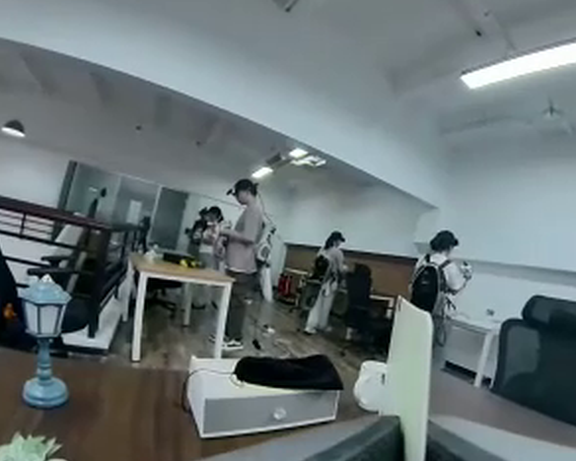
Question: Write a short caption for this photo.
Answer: Several people wearing caps stand around an office with desks and chairs, seen from behind a dark desk.

Question: How far does the surface at 202,91 lie from the point of view of this shot in feet? No need to be exact.
Answer: About 8ft.

Question: Is the point seen at 371,389 less than 3.5ft away from where the picture was taken? Reply YES or NO.
Answer: YES.

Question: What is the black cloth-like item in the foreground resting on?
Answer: A white and grey box.

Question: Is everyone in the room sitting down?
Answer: No, people are standing.

